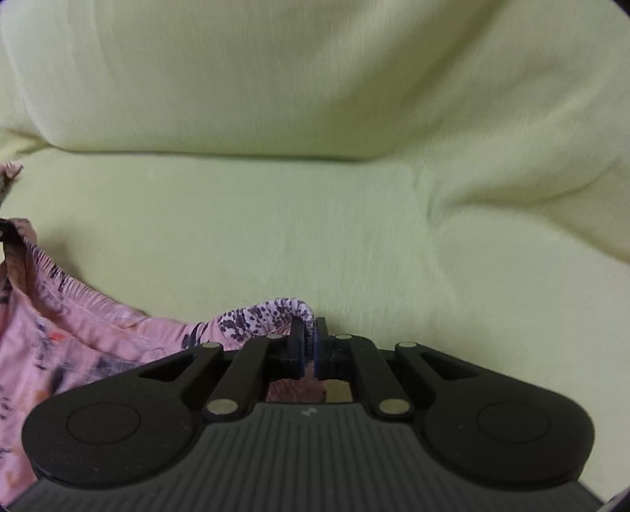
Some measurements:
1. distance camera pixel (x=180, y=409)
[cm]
approximately 5.3 centimetres
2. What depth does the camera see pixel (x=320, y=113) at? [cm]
approximately 26.2 centimetres
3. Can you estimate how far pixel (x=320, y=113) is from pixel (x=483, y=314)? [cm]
approximately 23.0 centimetres
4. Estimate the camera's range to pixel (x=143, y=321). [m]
approximately 0.174 metres
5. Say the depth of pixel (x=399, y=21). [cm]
approximately 17.5 centimetres
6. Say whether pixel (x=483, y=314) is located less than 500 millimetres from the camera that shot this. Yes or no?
yes
